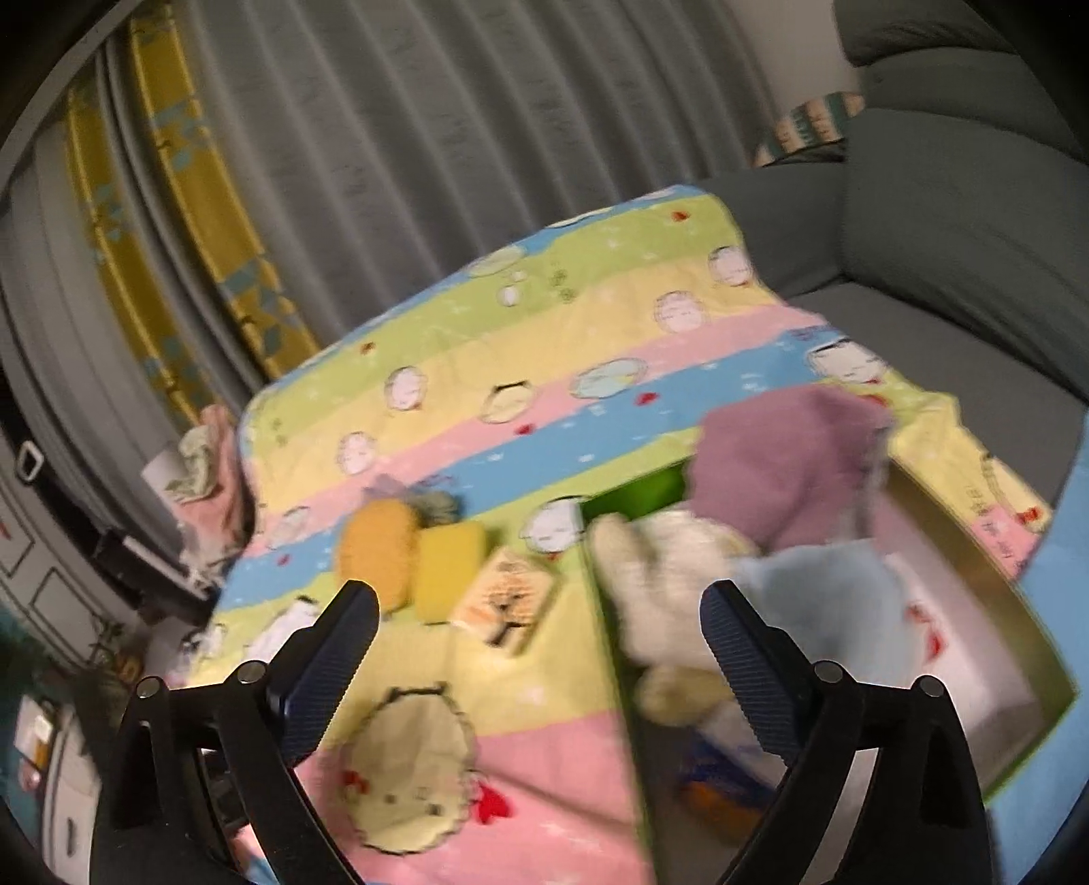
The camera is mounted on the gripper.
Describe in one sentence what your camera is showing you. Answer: My two dark gripper fingers are over a sofa covered with a colourful striped cartoon cloth, where an open box holds a soft toy and cloths, and a few small items, including a yellow block-like one, lie beside it.
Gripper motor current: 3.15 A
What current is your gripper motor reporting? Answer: My gripper motor is reporting a current of 3.15 A.
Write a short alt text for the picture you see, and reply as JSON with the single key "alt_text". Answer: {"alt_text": "Gripper view of an open box of soft items on a sofa draped with a striped cartoon-print cloth"}
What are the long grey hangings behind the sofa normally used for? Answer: Curtains are normally used to cover a window for privacy and to block out light.
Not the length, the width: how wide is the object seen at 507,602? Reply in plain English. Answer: I'd put it at 56 mm.
